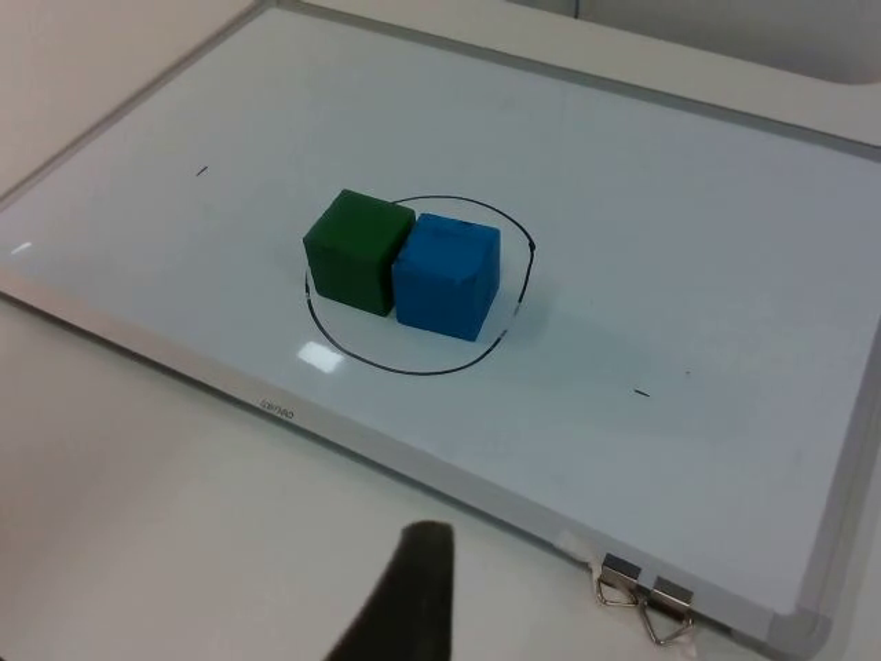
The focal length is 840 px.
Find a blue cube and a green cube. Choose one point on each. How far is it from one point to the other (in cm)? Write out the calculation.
Blue cube: pixel (448, 265), depth ≈ 46.6 cm
Green cube: pixel (353, 244), depth ≈ 48.6 cm
Difference across the image ≈ 5.7 cm
Depth difference = 48.6 − 46.6 = 2.0 cm
Total distance = √(difference across the image² + depth difference²) = √(5.7² + 2.0²) = 6.0 cm
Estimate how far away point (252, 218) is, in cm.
58.4
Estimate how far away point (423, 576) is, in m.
0.098
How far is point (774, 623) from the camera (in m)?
0.382
